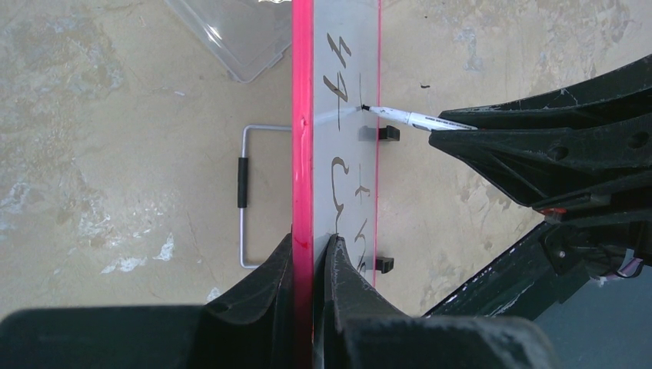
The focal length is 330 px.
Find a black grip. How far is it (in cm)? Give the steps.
Pixel: (243, 161)
Endpoints: (242, 208), (243, 158)
Size in pixels = √((243 − 242)² + (208 − 158)²) = 50 px
Real size ≈ 5.3 cm
Distance from the camera = focal length × real size ÷ size in pixels = 330 × 5.3 ÷ 50 = 35.0 cm
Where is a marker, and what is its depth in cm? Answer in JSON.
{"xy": [428, 123], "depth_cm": 22.0}
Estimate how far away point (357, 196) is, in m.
0.224
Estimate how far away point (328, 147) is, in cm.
13.0
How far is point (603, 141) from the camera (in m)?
0.151
